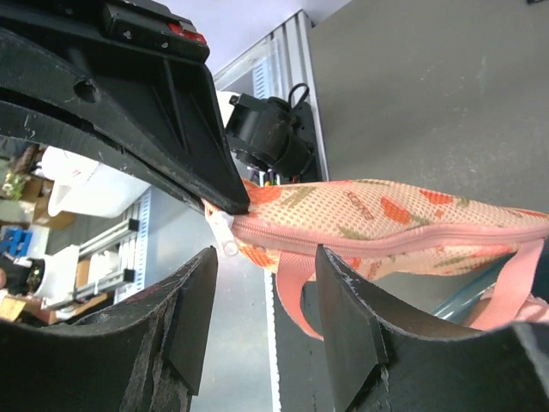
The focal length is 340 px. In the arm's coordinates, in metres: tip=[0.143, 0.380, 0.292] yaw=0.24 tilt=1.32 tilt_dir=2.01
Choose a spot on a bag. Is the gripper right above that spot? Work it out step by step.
Bag: at (386, 227)
Spot straight below the gripper: (290, 261)
Error right in the picture ≈ 0.034 m
Error up in the picture ≈ 0.022 m
Picture right, in the arm's axes = (cos(yaw), sin(yaw)) = (cos(0.24), sin(0.24)) = (0.971, 0.238)
Picture up, in the arm's axes = (-sin(yaw), cos(yaw)) = (-0.238, 0.971)
Move = error right × picture right + error up × picture up = 0.034 × (0.971, 0.238) + 0.022 × (-0.238, 0.971) = (0.028, 0.029) m
New position = tip + move = (0.143, 0.380) + (0.028, 0.029) = (0.171, 0.409) m
Length of the move = √(0.028² + 0.029²) = 0.040 m
Lined up (within 0.02 m)? 0.040 ≥ 0.02, so no
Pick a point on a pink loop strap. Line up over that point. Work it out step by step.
Pink loop strap: at (515, 279)
Spot straight below the gripper: (290, 261)
Error right in the picture ≈ 0.083 m
Error up in the picture ≈ 0.003 m
Picture right, in the arm's axes = (cos(yaw), sin(yaw)) = (cos(0.24), sin(0.24)) = (0.971, 0.238)
Picture up, in the arm's axes = (-sin(yaw), cos(yaw)) = (-0.238, 0.971)
Move = error right × picture right + error up × picture up = 0.083 × (0.971, 0.238) + 0.003 × (-0.238, 0.971) = (0.080, 0.023) m
New position = tip + move = (0.143, 0.380) + (0.080, 0.023) = (0.223, 0.403) m
Length of the move = √(0.080² + 0.023²) = 0.083 m
Lined up before moving (within 0.02 m)? 0.083 ≥ 0.02, so no
